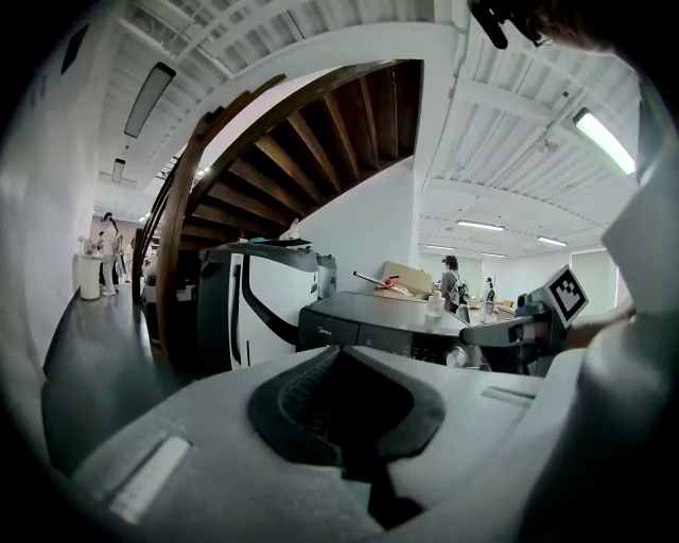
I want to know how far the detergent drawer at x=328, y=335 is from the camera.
0.48 m

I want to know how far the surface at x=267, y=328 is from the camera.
0.71 m

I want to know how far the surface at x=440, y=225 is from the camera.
4.03 m

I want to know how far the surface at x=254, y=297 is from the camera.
0.71 m

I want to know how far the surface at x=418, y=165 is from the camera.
1.71 m

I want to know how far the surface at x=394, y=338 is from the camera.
0.42 m

